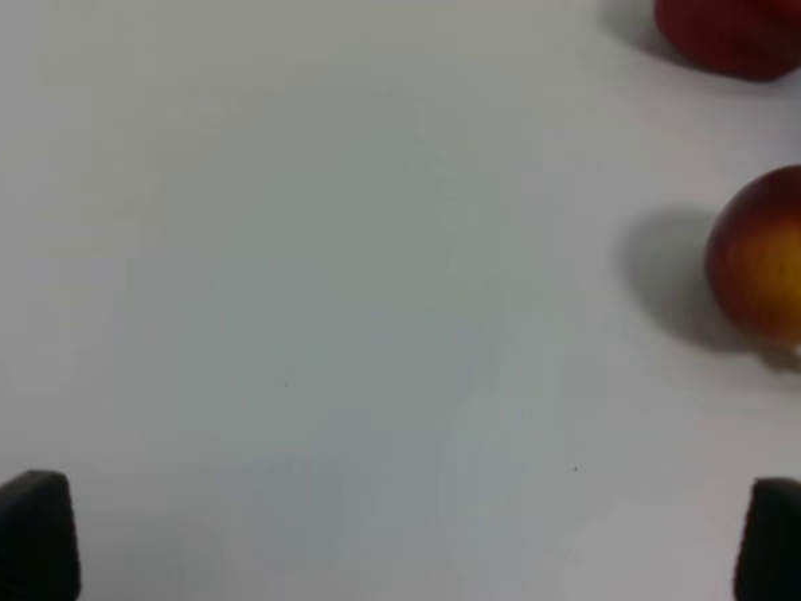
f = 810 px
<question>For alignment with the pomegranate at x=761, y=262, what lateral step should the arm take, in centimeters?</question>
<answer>16.3 centimeters right.</answer>
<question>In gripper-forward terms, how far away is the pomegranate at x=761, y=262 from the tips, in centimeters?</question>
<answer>23.4 centimeters.</answer>
